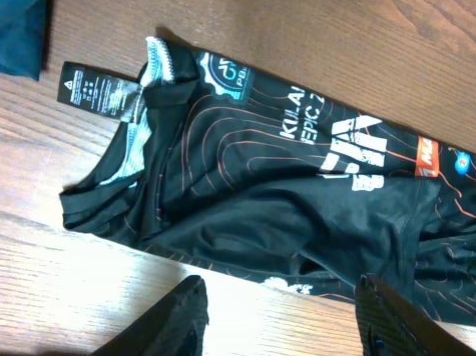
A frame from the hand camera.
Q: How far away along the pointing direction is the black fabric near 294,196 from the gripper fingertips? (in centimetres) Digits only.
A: 17.0
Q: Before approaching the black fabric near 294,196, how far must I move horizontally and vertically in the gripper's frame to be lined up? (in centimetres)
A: 1.1 right and 6.4 down
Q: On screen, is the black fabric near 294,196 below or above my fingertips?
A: above
